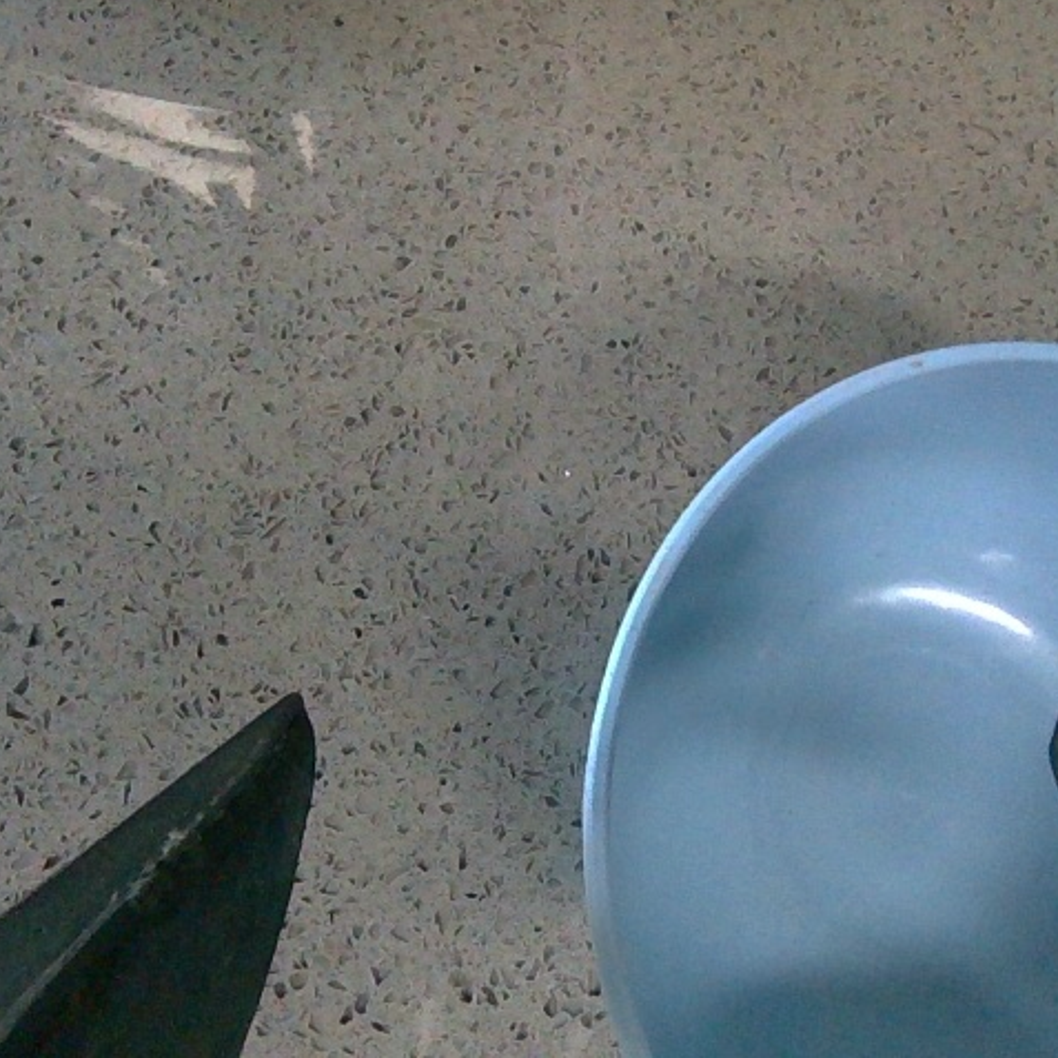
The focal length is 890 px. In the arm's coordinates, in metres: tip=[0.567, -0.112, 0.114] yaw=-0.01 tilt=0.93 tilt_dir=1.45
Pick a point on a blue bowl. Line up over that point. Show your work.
Blue bowl: pixel (837, 868)
Where the gripper would land: (588, 789)
Offset right in the image ≈ 0.041 m
Offset up in the image ≈ -0.013 m
Image right, in the arm's axes = (cos(yaw), sin(yaw)) = (cos(-0.01), sin(-0.01)) = (1.000, -0.010)
Image up, in the arm's axes = (-sin(yaw), cos(yaw)) = (0.010, 1.000)
Move = offset right * image right + offset up * image up = 0.041 * (1.000, -0.010) + (-0.013) * (0.010, 1.000) = (0.041, -0.013) m
Target = tip + move = (0.567, -0.112) + (0.041, -0.013) = (0.608, -0.125) m
Distance to move = sqrt(0.041^2 + (-0.013)^2) = 0.043 m
Lined up to begin with (within 0.02 m)? 0.043 >= 0.02, so no
